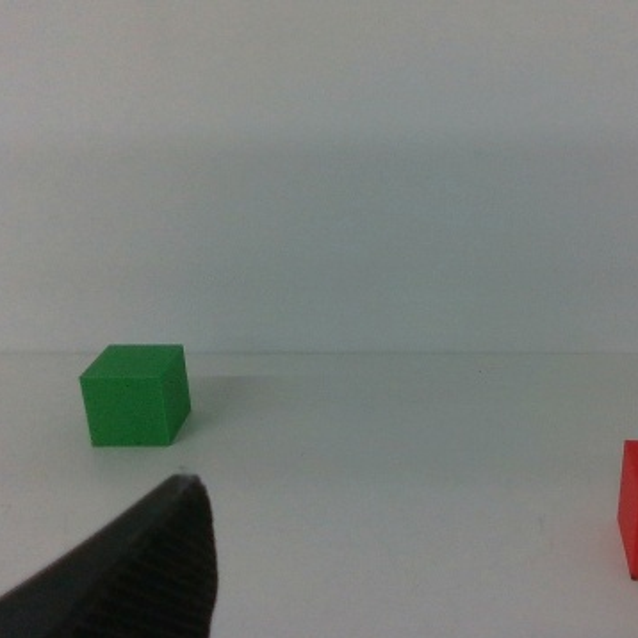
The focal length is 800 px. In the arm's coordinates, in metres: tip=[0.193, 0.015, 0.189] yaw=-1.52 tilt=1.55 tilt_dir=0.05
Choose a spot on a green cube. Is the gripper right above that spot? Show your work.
Green cube: at (134, 392)
Where the gripper would land: below the picture
Error right in the picture ≈ -0.185 m
Error up in the picture ≈ 0.359 m
Picture right, in the arm's axes = (cos(yaw), sin(yaw)) = (cos(-1.52), sin(-1.52)) = (0.051, -0.999)
Picture up, in the arm's axes = (-sin(yaw), cos(yaw)) = (0.999, 0.051)
Move = error right × picture right + error up × picture up = -0.185 × (0.051, -0.999) + 0.359 × (0.999, 0.051) = (0.349, 0.203) m
Target = tip + move = (0.193, 0.015) + (0.349, 0.203) = (0.542, 0.218) m
Length of the move = √(0.349² + 0.203²) = 0.404 m
Lined up (within 0.02 m)? 0.404 ≥ 0.02, so no
